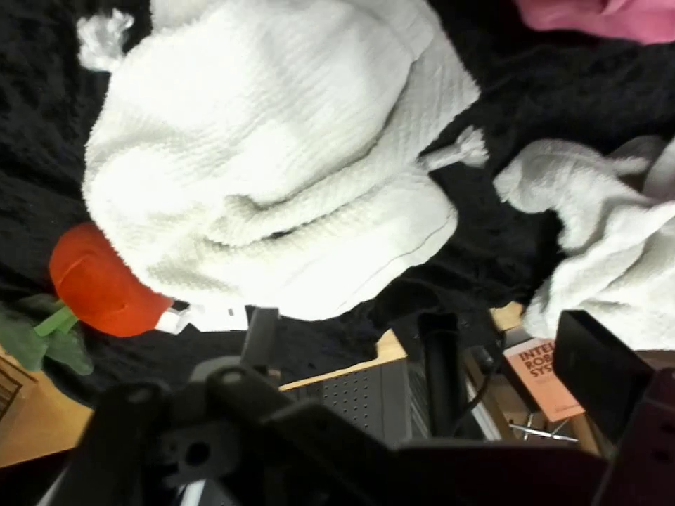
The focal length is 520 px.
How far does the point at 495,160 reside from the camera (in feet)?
1.064

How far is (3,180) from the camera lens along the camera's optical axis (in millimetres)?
349

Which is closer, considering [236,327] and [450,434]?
[450,434]

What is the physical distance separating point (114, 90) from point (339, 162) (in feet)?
0.425

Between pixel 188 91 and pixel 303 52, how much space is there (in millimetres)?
61

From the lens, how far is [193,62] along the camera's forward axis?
0.233 m

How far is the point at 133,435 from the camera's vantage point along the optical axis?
92 millimetres

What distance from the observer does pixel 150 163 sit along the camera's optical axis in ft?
0.923

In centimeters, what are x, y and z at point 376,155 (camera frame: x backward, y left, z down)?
(-25.5, -1.9, -4.8)

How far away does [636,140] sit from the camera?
0.311 meters

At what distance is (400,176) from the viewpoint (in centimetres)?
28.8

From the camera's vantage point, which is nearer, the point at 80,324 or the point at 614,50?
the point at 614,50

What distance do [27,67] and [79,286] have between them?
135 mm

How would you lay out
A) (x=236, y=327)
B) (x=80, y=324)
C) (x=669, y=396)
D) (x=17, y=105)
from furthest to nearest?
(x=236, y=327)
(x=80, y=324)
(x=17, y=105)
(x=669, y=396)

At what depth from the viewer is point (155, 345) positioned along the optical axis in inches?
17.69

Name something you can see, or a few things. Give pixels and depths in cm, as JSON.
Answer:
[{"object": "red-orange ball", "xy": [105, 281], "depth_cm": 32.5}]

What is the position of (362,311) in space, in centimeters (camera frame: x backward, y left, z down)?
(-40.6, -1.9, 4.6)

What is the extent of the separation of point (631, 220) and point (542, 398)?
2.456 feet
